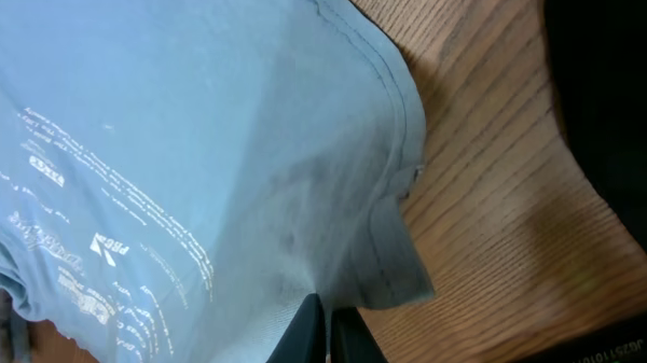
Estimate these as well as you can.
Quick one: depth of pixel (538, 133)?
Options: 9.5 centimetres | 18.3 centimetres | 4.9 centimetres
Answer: 18.3 centimetres
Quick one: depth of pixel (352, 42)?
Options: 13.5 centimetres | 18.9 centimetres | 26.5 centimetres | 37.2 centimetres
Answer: 18.9 centimetres
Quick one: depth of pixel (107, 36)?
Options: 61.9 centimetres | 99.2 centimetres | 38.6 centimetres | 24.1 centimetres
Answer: 24.1 centimetres
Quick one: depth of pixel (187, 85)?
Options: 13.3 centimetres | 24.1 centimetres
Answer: 24.1 centimetres
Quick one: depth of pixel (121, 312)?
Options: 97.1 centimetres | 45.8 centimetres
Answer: 45.8 centimetres
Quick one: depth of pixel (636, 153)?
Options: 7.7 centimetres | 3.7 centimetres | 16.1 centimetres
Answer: 16.1 centimetres
